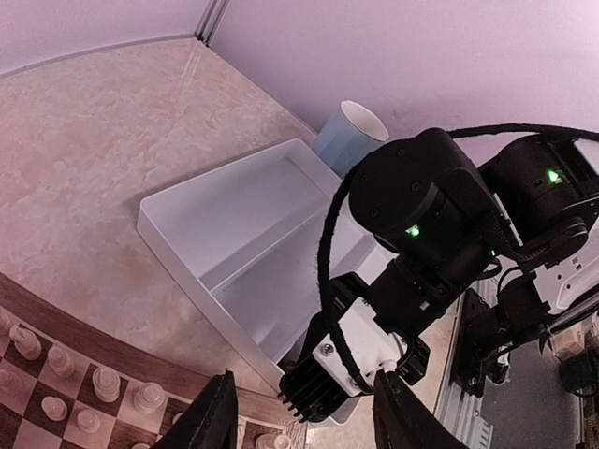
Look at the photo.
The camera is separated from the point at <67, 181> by 27.7 centimeters.
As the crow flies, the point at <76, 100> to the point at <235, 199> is 25.4 centimeters.
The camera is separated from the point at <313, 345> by 18.5 centimeters.
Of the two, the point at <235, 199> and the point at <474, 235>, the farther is the point at <235, 199>.
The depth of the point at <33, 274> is 21.1 centimeters.
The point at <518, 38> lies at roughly 39.0 centimeters from the camera.
